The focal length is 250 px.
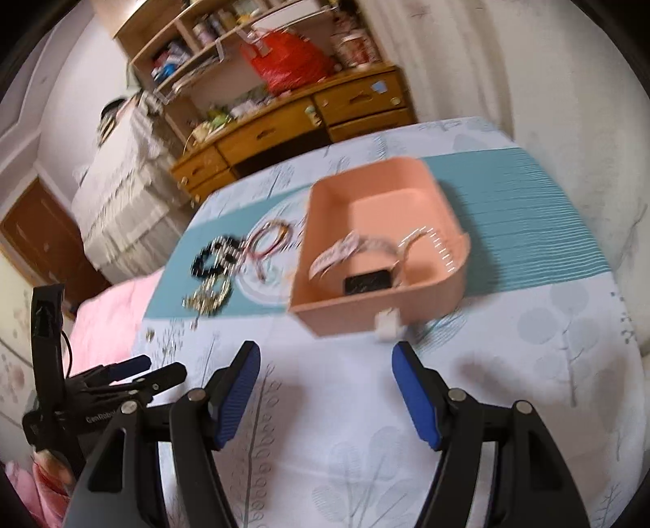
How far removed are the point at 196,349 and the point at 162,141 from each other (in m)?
1.397

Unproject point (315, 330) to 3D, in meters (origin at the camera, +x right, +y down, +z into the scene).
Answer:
(-0.008, 0.040, 0.193)

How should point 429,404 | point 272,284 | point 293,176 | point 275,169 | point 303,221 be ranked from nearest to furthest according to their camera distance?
point 429,404
point 272,284
point 303,221
point 293,176
point 275,169

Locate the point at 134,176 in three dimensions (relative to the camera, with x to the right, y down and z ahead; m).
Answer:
(-1.098, -0.589, 1.017)

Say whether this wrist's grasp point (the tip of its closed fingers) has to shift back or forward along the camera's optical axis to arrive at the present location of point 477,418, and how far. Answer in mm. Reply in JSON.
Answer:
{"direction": "back", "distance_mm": 70}

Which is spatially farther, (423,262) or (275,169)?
(275,169)

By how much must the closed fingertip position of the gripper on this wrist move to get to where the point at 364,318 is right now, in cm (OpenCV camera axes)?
(2.6, -0.9, 4.6)

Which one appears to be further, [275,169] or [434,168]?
[275,169]

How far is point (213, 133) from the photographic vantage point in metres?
0.972

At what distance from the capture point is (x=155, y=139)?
0.984 metres

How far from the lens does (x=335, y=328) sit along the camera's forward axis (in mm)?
189

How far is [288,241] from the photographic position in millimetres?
304

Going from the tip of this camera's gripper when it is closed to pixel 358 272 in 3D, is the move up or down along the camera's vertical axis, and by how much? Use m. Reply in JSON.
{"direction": "up", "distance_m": 0.043}

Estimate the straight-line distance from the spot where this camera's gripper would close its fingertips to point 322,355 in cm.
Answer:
7.1

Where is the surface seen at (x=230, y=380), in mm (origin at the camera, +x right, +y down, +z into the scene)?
(-37, 39, 85)

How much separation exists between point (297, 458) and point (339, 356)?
0.292 feet

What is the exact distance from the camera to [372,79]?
0.679 metres

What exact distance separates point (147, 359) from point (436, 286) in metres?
0.298

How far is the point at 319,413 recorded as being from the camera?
16.7 cm

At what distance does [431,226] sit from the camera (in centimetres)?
22.7

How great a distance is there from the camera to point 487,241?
19.1 centimetres

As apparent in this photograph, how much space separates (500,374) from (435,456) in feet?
0.227

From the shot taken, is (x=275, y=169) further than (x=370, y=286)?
Yes

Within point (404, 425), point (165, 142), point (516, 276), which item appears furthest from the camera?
point (165, 142)

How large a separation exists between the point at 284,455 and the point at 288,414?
34 mm

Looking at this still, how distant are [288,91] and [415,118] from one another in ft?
1.885

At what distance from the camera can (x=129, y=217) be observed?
1155mm
